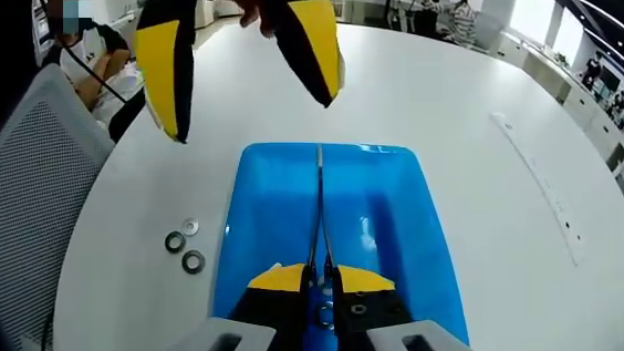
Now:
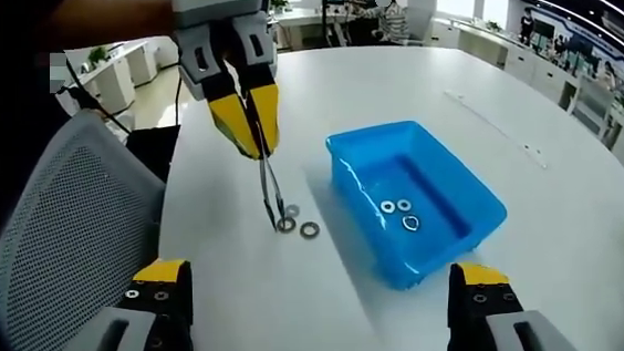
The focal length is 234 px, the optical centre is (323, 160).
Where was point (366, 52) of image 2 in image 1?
[414, 41]
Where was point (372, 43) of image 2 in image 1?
[433, 37]
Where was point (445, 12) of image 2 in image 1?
[517, 30]
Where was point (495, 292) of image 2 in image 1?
on the gripper
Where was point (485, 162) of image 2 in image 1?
[506, 238]
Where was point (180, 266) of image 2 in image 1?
on the gripper
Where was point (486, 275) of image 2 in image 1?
on the gripper
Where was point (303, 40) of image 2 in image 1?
[365, 19]
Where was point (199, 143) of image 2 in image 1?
hidden
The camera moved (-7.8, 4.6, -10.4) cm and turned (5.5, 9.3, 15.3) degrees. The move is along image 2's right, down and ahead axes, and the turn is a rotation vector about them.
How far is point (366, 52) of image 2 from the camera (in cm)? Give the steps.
Match in image 1: (414, 41)
Lens distortion: too large to triangulate
Depth by eye ≈ 74.2 cm
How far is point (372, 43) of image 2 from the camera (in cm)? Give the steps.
Match in image 1: (433, 37)
Lens distortion: too large to triangulate
Depth by eye ≈ 211.9 cm
